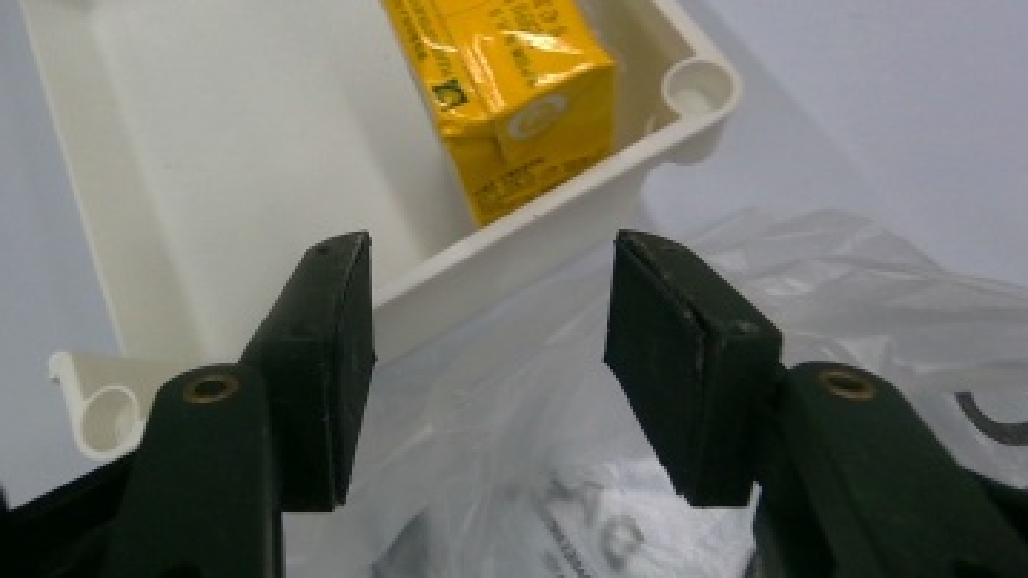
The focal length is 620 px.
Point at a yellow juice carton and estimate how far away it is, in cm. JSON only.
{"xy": [493, 55], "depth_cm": 13.5}
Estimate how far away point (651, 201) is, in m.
0.23
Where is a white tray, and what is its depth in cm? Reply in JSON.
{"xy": [196, 104], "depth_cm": 28.6}
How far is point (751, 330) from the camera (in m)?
0.07
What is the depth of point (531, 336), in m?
0.22
